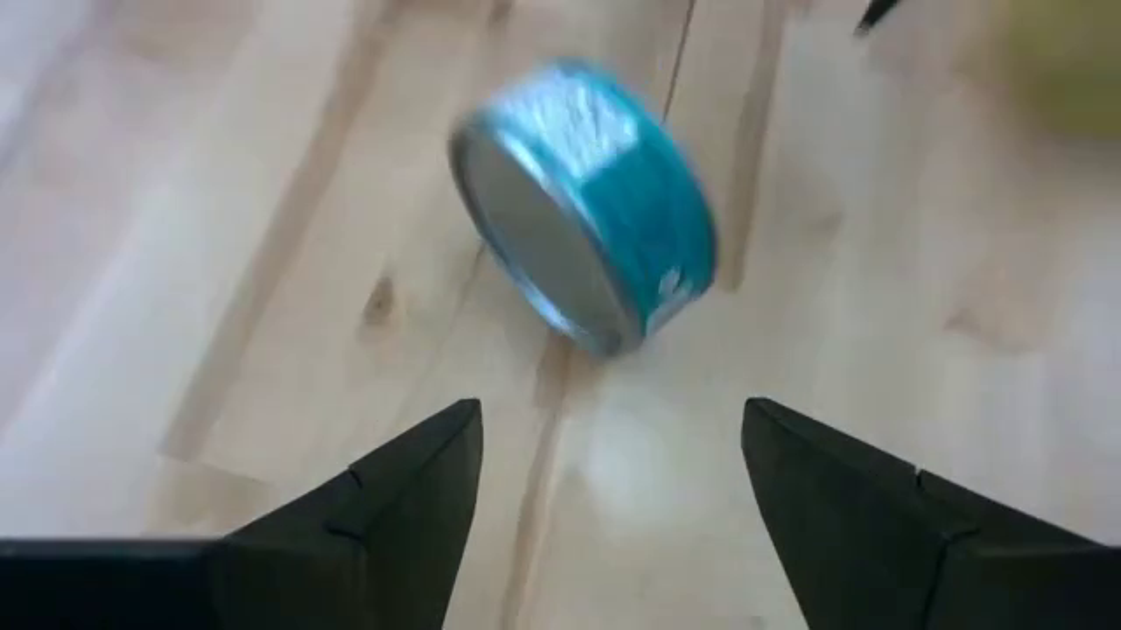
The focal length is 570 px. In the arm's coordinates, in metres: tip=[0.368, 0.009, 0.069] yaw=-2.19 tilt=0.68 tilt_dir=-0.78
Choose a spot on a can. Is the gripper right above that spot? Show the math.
Can: pixel (582, 193)
Spot straight below the gripper: (563, 457)
Error right in the image ≈ -0.006 m, ignoring height (the point only appears right of the landing spot because of the viewpoint)
Error up in the image ≈ 0.052 m
Image right, in the arm's axes = (cos(yaw), sin(yaw)) = (cos(-2.19), sin(-2.19)) = (-0.580, -0.814)
Image up, in the arm's axes = (-sin(yaw), cos(yaw)) = (0.814, -0.580)
Move = error right × image right + error up × image up = -0.006 × (-0.580, -0.814) + 0.052 × (0.814, -0.580) = (0.046, -0.025) m
New position = tip + move = (0.368, 0.009) + (0.046, -0.025) = (0.414, -0.016) m
Distance to move = √(0.046² + (-0.025)²) = 0.052 m
Lined up (within 0.02 m)? 0.052 ≥ 0.02, so no
